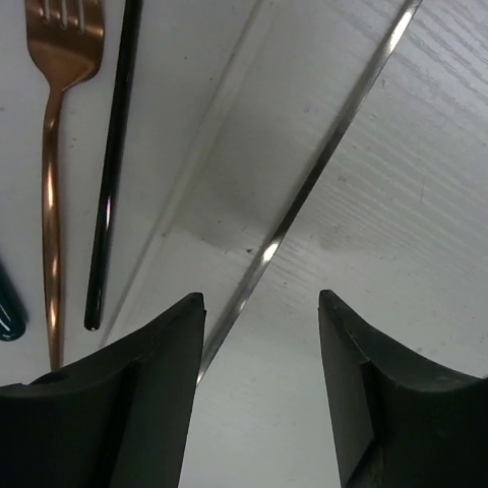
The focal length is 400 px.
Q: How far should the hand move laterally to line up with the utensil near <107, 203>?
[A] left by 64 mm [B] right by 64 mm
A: A
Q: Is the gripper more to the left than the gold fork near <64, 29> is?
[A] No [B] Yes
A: A
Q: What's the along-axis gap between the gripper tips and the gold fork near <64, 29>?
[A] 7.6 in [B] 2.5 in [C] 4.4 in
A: B
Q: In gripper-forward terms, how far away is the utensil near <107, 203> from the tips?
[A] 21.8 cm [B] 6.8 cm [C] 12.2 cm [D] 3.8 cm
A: D
